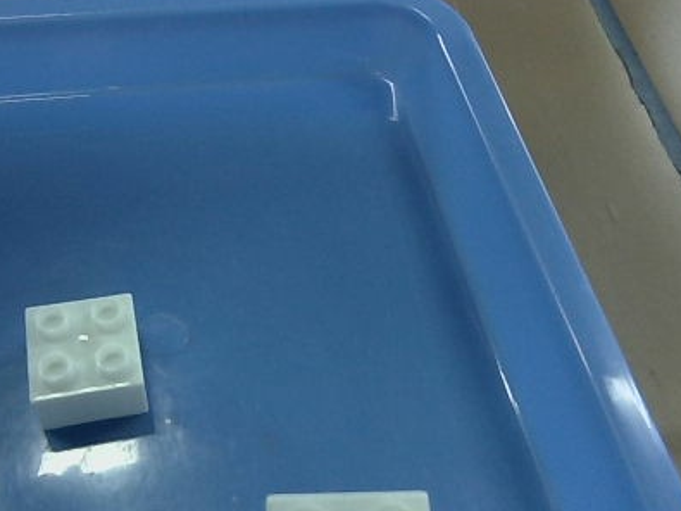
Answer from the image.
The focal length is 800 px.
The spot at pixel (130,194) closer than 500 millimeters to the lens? yes
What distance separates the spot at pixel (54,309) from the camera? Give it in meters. 0.240 meters
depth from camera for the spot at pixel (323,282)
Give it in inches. 11.0 inches
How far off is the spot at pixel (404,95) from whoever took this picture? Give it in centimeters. 33.2 centimeters
